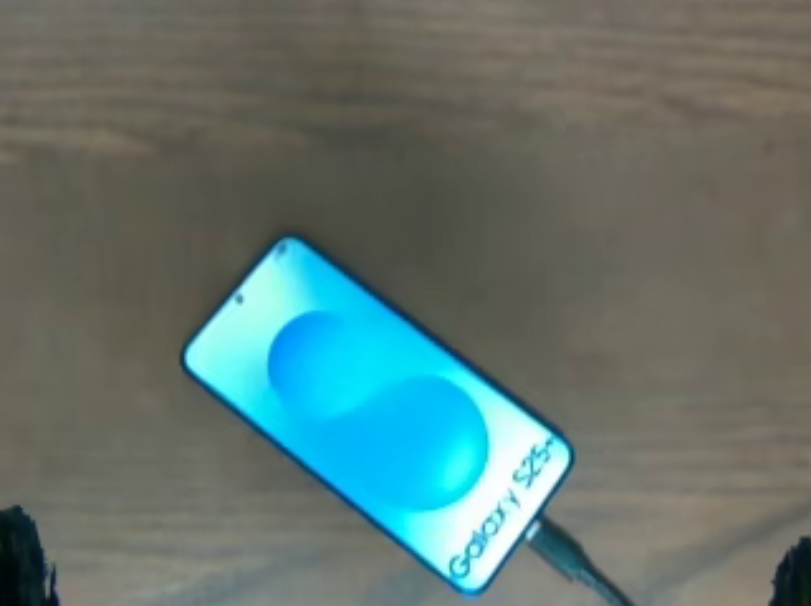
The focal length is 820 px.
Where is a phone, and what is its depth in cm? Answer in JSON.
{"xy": [339, 380], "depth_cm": 34.0}
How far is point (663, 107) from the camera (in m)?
0.394
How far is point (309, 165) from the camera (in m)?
0.376
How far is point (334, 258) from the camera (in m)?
0.364
